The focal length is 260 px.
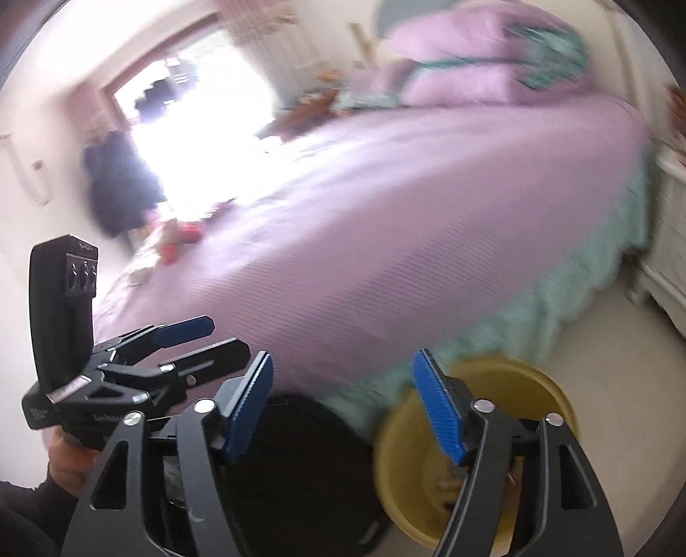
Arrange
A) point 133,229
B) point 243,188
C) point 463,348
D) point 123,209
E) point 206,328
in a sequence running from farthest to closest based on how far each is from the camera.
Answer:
point 133,229 → point 123,209 → point 243,188 → point 463,348 → point 206,328

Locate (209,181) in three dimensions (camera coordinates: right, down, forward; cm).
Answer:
(-150.8, -121.6, 254.2)

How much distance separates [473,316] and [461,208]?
0.123 m

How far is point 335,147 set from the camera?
644 mm

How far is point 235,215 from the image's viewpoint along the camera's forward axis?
0.495 meters

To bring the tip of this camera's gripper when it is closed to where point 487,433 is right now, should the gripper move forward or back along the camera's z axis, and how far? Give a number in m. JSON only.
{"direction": "back", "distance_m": 0.071}

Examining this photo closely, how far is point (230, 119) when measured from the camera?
218.9 cm

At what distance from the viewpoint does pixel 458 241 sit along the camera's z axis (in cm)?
22.9

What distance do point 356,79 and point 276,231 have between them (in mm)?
1439

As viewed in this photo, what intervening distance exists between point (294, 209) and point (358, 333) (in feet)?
0.729

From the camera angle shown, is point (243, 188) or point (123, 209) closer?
point (243, 188)

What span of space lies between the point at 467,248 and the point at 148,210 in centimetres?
267.1

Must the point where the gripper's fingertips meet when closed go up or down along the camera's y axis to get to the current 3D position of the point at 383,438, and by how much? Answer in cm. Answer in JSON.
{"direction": "down", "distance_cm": 16.9}

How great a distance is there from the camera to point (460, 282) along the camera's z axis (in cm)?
23.7

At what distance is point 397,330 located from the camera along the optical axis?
0.793ft

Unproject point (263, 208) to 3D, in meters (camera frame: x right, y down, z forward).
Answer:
(-0.142, -0.146, 0.447)

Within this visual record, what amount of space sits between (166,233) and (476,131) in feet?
2.049

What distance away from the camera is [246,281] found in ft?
0.880

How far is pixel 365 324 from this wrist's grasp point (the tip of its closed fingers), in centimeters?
10.3

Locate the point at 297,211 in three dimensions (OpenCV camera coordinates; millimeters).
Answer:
(-62, -108, 355)

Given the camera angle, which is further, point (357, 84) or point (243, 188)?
point (357, 84)

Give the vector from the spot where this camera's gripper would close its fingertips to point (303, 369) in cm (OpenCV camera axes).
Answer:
(-3.7, 3.9, 10.5)

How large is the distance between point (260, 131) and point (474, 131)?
2097 millimetres

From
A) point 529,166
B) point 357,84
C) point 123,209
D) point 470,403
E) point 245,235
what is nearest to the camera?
point 470,403

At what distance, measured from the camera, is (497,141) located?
0.964 feet

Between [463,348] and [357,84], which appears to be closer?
[463,348]

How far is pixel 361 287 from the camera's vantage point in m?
0.228
